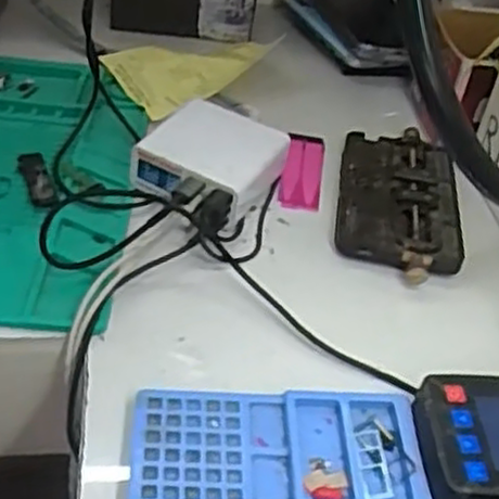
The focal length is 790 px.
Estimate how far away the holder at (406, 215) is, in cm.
60.4
